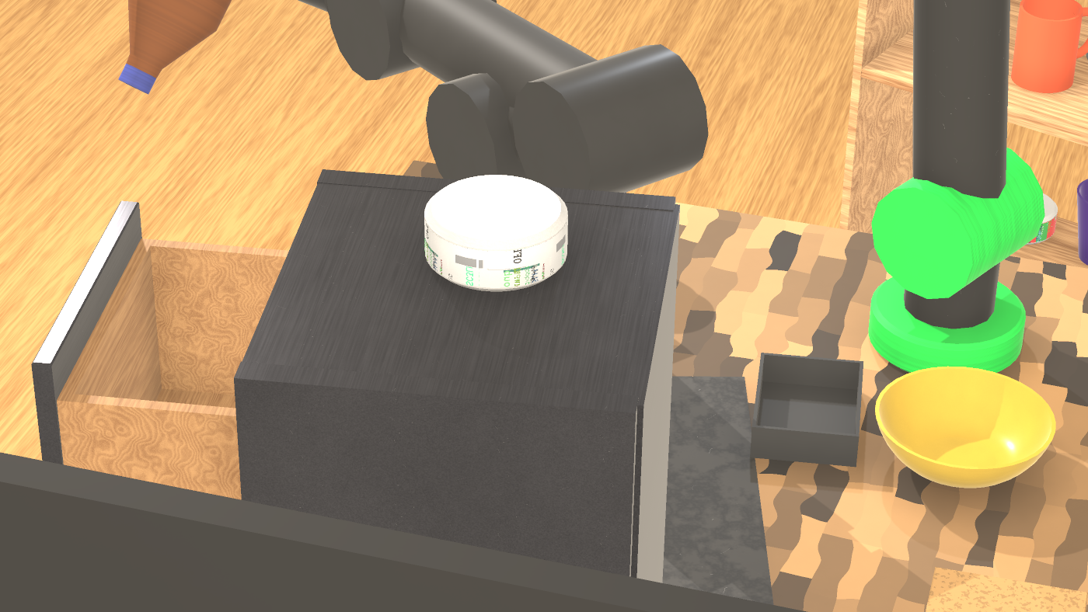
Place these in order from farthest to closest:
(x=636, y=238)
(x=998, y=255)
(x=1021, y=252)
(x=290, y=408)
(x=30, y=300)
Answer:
1. (x=30, y=300)
2. (x=1021, y=252)
3. (x=998, y=255)
4. (x=636, y=238)
5. (x=290, y=408)

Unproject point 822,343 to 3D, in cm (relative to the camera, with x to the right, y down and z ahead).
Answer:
(22.4, 3.0, 207.0)

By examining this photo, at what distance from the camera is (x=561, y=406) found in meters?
1.406

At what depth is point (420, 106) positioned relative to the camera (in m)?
3.957

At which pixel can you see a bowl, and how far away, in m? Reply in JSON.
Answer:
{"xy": [964, 425], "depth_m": 1.963}

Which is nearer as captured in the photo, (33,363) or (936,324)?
(33,363)

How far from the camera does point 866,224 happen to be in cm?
301.9

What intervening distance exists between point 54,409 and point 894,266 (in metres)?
0.770

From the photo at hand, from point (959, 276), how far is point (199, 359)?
62.1cm

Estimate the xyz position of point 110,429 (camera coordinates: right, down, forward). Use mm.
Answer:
(-251, 71, 1490)

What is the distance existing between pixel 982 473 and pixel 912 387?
0.122m

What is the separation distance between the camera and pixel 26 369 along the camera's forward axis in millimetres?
3333

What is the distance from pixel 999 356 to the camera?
2.022m

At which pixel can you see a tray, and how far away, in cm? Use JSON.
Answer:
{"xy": [807, 409], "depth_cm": 198.5}

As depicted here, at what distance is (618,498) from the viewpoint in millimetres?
1434

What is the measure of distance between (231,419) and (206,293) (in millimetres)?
189

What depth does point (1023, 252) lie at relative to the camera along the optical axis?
306.4 centimetres

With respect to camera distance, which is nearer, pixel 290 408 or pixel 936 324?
pixel 290 408

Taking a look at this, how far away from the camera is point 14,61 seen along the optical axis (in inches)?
160.05
